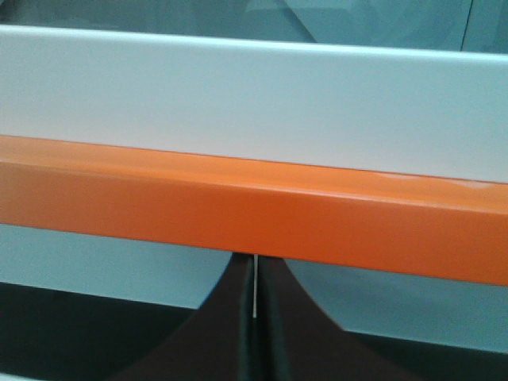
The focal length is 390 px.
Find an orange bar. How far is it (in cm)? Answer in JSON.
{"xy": [254, 215], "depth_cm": 10.6}
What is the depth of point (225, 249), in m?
0.110
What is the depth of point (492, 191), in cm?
11.0
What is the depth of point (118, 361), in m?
0.211
